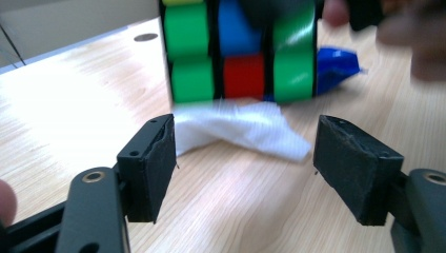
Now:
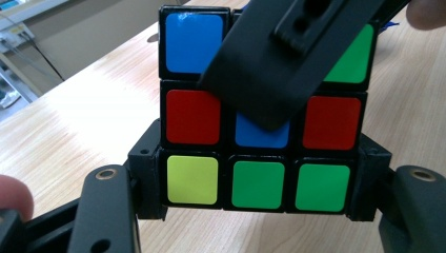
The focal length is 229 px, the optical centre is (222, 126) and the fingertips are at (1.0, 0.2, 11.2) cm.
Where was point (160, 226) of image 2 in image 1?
[139, 226]
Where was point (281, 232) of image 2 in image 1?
[260, 240]
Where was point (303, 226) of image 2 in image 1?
[279, 236]
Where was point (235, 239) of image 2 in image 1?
[216, 243]
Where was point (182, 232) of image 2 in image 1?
[162, 233]
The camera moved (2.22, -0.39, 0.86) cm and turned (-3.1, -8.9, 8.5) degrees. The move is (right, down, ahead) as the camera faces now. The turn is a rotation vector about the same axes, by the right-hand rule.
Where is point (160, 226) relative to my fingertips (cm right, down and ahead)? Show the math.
Same point in image 1: (139, 226)
Lens distortion: small
Corrected for the turn = (139, 226) rotated by (3.1, 8.9, -8.5) degrees = (192, 216)
Disparity in x = 192 - 160 = 32 px
Pixels from centre = 192 - 222 = -30 px
Depth = (focal length * move right - pixels from centre * move ahead) / disparity = (229 * 2.22 - (-30) * 0.86) / 32 = (508.38 - (-25.8)) / 32 = 534.18 / 32 = 16.7 cm
Right of the camera = (x - centre x) * depth / focal length = (160 - 222) * 16.7 / 229 = -4.5 cm
Down from the camera = (y - centre y) * depth / focal length = (226 - 126) * 16.7 / 229 = 7.3 cm
From the fingertips = (right, down, depth) - fingertips = (-4.5, 7.3, 16.7) - (1.0, 0.2, 11.2) = (-5.5, 7.1, 5.5) cm
Between the fingers? no
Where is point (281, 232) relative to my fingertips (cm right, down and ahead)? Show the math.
Same point in image 1: (260, 240)
Lens distortion: small
Corrected for the turn = (260, 240) rotated by (3.1, 8.9, -8.5) degrees = (312, 220)
Disparity in x = 312 - 281 = 31 px
Pixels from centre = 312 - 222 = 90 px
Depth = (focal length * move right - pixels from centre * move ahead) / disparity = (229 * 2.22 - 90 * 0.86) / 31 = (508.38 - 77.4) / 31 = 430.98 / 31 = 13.9 cm
Right of the camera = (x - centre x) * depth / focal length = (281 - 222) * 13.9 / 229 = 3.6 cm
Down from the camera = (y - centre y) * depth / focal length = (232 - 126) * 13.9 / 229 = 6.4 cm
From the fingertips = (right, down, depth) - fingertips = (3.6, 6.4, 13.9) - (1.0, 0.2, 11.2) = (2.6, 6.2, 2.7) cm
Between the fingers? no
